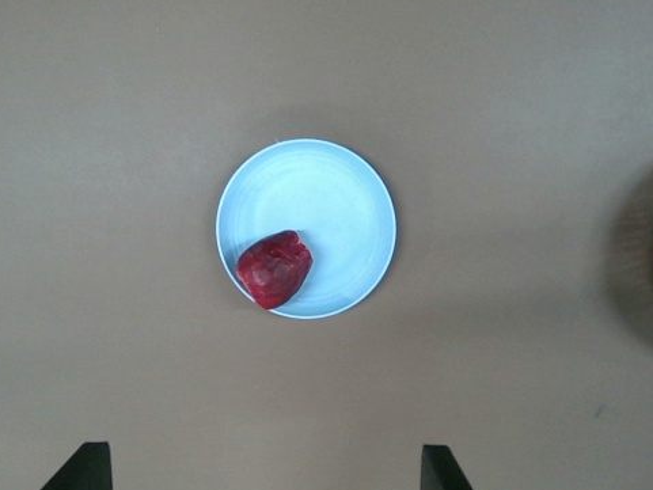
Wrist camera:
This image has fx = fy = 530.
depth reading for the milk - Milk not visible.
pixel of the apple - (274, 269)
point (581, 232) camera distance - 61.0 centimetres.
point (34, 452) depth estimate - 64.8 centimetres.
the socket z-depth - Socket not visible.
